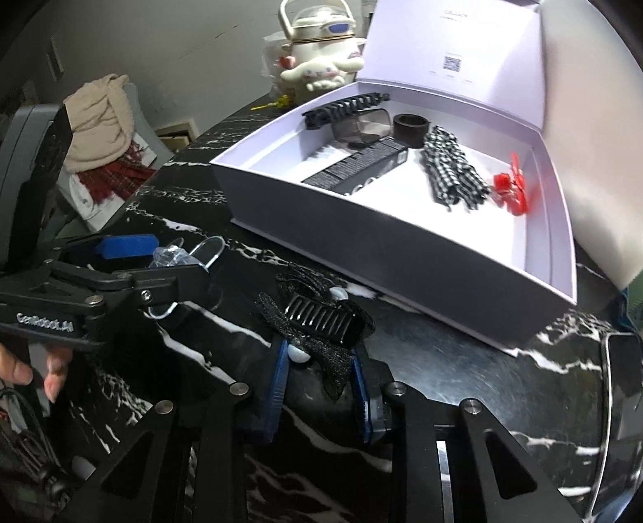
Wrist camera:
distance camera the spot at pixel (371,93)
Roughly 238 mm.
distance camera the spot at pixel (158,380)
Roughly 122 mm.
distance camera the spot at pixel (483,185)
Roughly 159 mm.
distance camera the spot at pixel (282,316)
Roughly 115 mm.
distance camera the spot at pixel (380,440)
Roughly 62 mm.
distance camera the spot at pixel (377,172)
Roughly 199 mm.
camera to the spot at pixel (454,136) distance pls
Roughly 195 mm from the viewpoint.
